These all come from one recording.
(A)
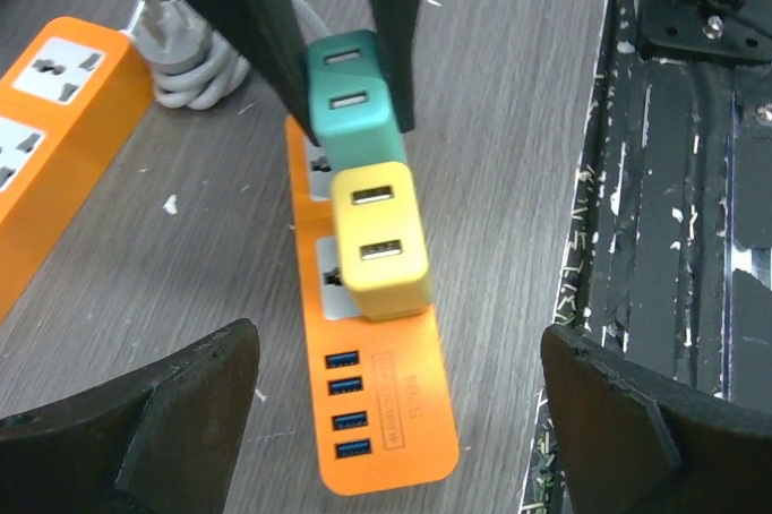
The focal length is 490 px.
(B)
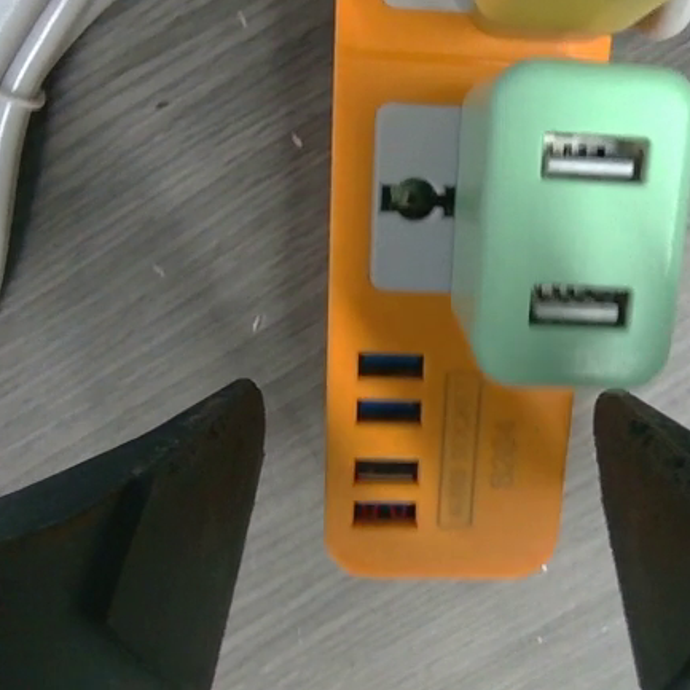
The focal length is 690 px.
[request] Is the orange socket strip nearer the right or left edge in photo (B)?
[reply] Right
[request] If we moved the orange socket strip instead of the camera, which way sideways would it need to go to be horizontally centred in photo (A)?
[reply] Right
